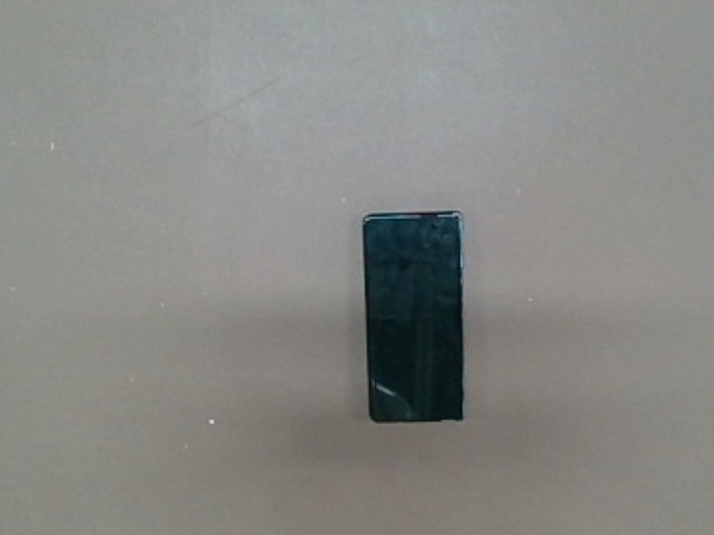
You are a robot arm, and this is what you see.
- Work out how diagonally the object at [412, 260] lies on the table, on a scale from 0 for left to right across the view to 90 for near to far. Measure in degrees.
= 89
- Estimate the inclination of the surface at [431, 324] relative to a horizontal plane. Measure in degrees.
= 1
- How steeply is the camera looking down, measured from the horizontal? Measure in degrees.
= 82
